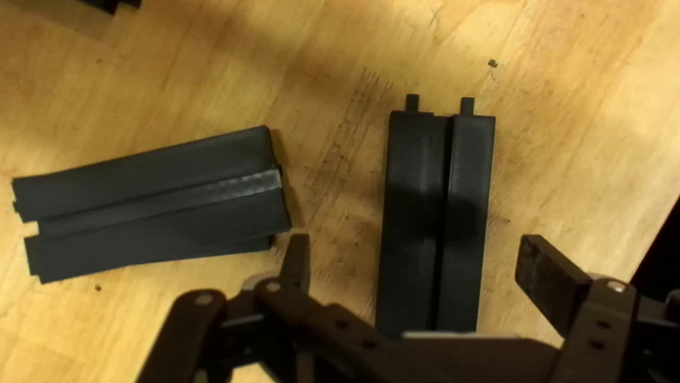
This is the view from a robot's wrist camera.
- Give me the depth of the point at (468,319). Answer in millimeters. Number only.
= 255
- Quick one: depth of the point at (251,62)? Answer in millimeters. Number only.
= 242
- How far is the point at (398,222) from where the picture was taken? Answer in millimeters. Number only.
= 249
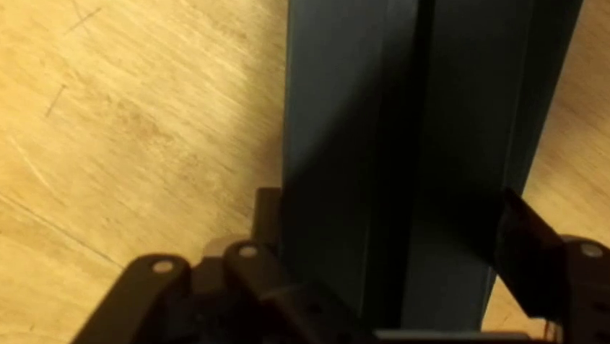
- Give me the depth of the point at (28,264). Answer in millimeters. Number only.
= 253
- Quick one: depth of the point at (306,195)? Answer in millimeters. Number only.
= 147
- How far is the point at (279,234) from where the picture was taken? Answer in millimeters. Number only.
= 133
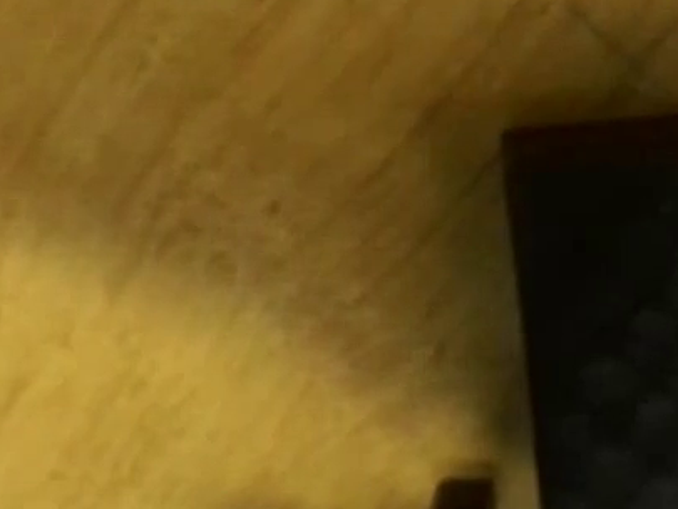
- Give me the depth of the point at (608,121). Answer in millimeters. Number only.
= 146
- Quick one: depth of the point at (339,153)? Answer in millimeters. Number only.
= 153
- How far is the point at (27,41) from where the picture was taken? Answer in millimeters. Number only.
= 153
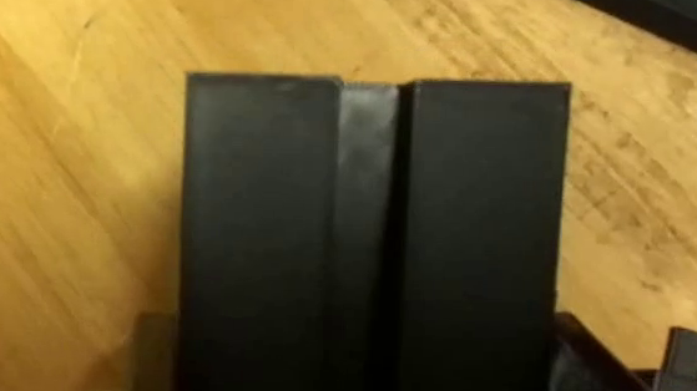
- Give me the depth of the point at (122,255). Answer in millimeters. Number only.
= 208
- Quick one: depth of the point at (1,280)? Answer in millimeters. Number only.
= 203
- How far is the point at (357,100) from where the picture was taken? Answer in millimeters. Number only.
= 158
